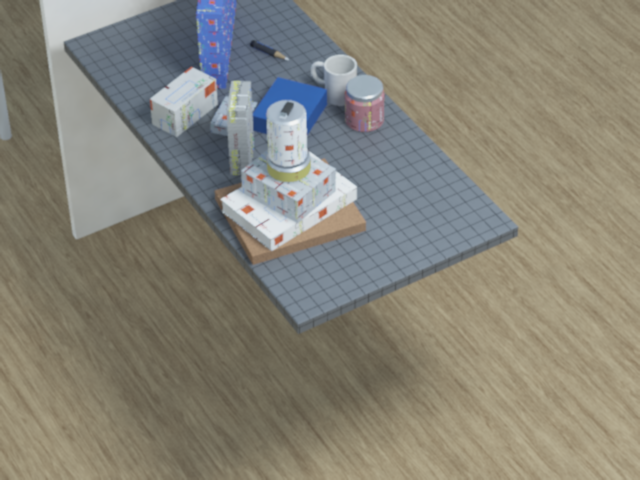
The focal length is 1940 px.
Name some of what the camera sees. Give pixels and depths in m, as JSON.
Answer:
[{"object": "box", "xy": [215, 37], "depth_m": 4.033}, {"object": "mug", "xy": [336, 77], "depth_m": 4.028}]

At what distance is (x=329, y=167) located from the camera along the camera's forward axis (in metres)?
3.763

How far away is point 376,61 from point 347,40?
12.1cm

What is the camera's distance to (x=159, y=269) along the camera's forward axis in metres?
4.659

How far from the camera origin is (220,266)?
466.3 cm

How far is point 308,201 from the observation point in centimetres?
373.2

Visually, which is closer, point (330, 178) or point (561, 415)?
point (330, 178)

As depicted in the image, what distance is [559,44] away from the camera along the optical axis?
17.277 feet

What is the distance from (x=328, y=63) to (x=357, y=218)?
0.431 meters

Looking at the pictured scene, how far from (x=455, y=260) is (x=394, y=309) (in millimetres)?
800

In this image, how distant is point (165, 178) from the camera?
477.5 cm

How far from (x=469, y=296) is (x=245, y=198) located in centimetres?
95.5

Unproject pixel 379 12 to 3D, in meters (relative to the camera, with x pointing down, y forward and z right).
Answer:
(-0.632, 5.382, 0.165)

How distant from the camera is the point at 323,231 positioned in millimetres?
3767

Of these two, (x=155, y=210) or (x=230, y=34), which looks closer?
(x=230, y=34)

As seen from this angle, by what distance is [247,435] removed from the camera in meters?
4.277

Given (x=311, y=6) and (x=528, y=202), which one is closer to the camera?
(x=528, y=202)

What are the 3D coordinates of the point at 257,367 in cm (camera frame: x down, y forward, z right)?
(29.1, 442.3, -14.3)
